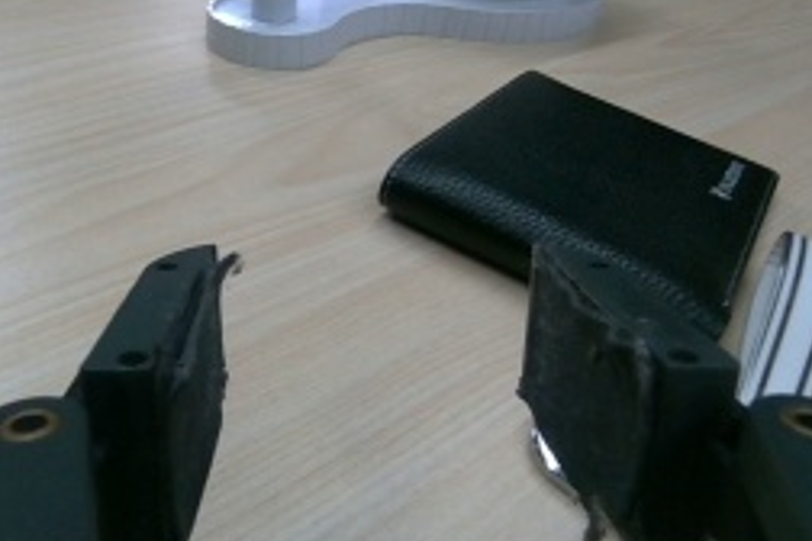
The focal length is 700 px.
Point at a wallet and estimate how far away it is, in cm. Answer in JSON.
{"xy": [549, 169], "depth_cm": 21.8}
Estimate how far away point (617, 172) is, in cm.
22.2
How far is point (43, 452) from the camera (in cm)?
6.3
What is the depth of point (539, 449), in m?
0.151
